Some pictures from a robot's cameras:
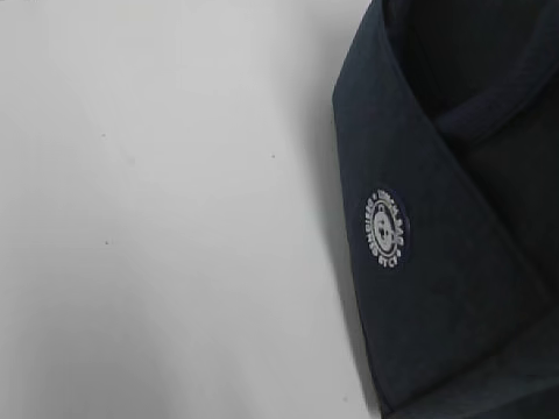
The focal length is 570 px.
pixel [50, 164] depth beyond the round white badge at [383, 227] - 8.1 cm.
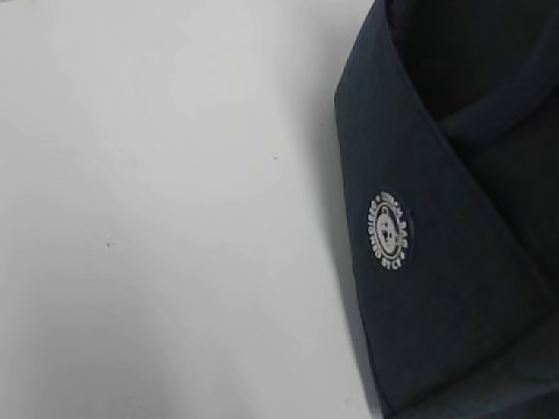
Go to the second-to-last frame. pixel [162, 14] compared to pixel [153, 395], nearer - Pixel [153, 395].
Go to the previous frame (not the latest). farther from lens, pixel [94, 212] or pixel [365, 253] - Pixel [94, 212].
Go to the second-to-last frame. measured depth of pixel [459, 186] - 21.3 cm.
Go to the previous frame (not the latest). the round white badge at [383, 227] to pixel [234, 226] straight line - 10.2 cm.
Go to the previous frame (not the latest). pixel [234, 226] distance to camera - 33.6 cm.
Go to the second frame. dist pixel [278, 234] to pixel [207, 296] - 5.3 cm.
